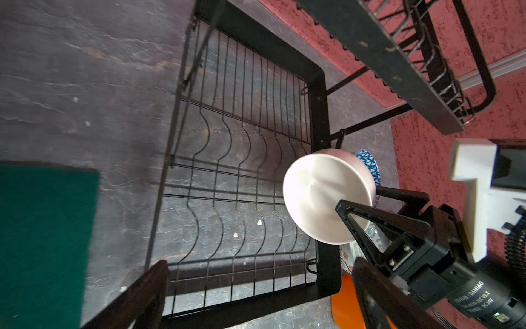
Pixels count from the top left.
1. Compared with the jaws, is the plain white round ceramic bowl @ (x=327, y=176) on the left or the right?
right
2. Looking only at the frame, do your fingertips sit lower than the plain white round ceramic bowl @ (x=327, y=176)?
Yes.
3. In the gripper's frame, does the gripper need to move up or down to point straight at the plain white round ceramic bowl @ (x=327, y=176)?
Down.
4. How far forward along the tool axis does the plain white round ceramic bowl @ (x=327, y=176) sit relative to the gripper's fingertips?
Approximately 14.4 cm.
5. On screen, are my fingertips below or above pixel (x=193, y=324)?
Above.
